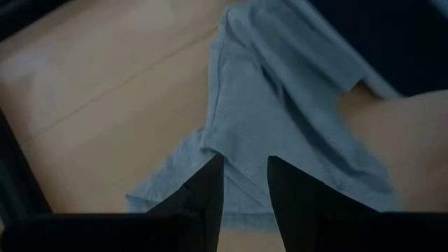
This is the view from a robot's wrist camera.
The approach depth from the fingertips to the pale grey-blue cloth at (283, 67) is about 3.1 inches.
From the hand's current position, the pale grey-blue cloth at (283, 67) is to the right.
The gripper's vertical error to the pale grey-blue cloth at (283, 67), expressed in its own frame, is 1.6 inches up.
